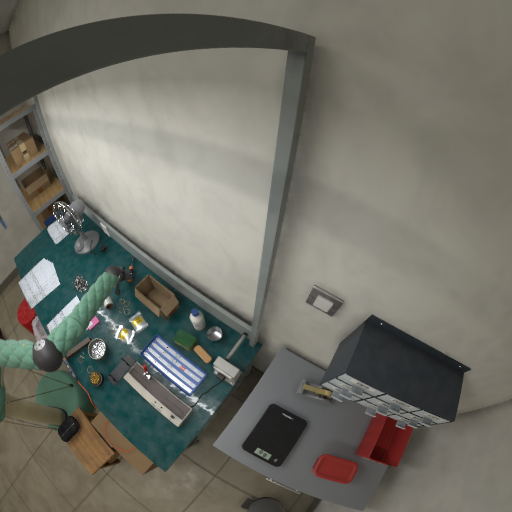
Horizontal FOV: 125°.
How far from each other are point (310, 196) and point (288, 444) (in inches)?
33.13

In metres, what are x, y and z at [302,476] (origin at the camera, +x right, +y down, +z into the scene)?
(0.174, 0.823, 0.587)

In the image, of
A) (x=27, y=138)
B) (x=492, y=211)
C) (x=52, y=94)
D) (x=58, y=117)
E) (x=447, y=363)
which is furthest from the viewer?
(x=27, y=138)

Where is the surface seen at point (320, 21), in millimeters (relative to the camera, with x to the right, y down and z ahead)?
(84, -306, 187)

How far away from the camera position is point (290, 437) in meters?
0.680

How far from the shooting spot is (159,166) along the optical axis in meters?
0.597

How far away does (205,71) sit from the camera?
326mm

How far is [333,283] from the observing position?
1.711ft

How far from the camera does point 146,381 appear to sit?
0.829 meters

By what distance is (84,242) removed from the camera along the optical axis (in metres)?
1.281

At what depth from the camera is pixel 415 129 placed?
226 mm

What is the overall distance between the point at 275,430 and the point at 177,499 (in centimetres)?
123.8

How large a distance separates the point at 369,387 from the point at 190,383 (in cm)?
74.7

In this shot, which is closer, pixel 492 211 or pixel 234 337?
pixel 492 211

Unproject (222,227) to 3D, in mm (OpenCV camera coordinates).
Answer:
(-90, -77, 623)

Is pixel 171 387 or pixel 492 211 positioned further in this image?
pixel 171 387

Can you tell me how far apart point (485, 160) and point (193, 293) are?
40.55 inches

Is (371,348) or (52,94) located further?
(52,94)

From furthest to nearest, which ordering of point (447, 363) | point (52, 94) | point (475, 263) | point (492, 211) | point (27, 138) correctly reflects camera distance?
point (27, 138) → point (52, 94) → point (447, 363) → point (475, 263) → point (492, 211)

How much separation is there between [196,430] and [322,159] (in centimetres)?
103.2

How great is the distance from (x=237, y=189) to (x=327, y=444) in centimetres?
94.5

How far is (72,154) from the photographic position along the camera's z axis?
3.235 ft

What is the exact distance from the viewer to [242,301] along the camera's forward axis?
87.2 cm
